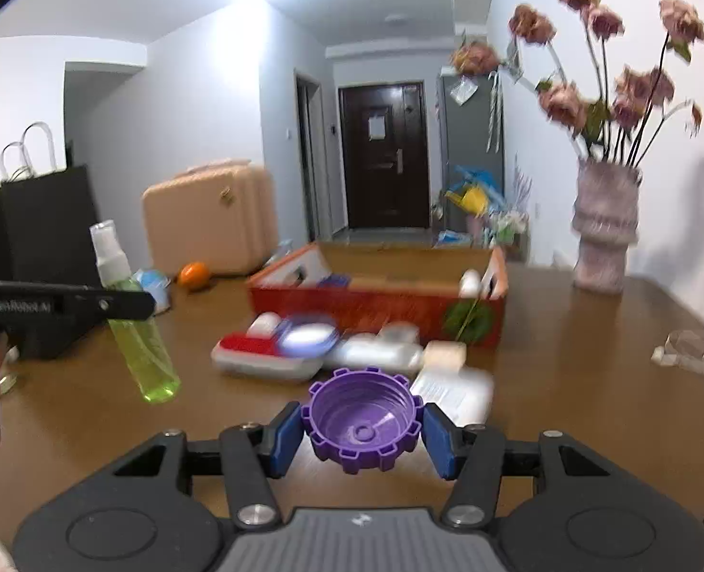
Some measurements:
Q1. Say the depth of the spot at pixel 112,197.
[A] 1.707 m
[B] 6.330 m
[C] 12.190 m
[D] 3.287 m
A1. D

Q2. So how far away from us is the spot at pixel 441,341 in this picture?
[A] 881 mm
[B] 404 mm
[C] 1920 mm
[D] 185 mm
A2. B

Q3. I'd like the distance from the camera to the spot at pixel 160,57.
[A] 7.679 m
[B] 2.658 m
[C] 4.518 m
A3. B

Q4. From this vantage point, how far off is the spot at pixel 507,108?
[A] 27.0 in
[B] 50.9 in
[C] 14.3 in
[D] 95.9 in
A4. D

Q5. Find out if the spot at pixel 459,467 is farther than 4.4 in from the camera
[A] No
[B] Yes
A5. A

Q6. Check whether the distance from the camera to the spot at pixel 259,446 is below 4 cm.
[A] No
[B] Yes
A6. A

